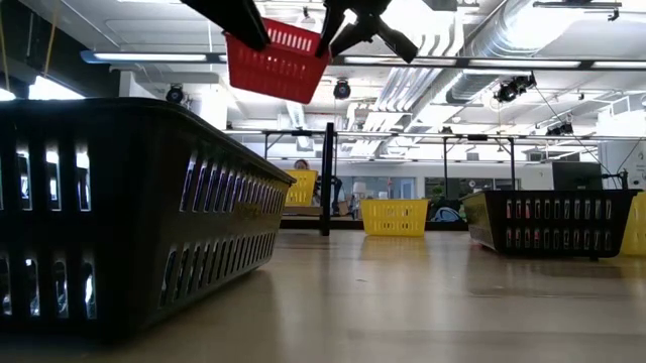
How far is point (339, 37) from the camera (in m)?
0.41
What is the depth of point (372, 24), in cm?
40.6
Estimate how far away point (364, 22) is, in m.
0.40
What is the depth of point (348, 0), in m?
0.37
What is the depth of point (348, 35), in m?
0.39
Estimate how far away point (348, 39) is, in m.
0.39
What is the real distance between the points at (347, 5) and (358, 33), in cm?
3.3
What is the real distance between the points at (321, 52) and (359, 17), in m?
0.06
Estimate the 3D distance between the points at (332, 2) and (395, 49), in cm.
9.2
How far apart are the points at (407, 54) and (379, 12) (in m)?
0.06
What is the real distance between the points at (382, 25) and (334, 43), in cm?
6.2
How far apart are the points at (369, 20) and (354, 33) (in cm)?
3.4
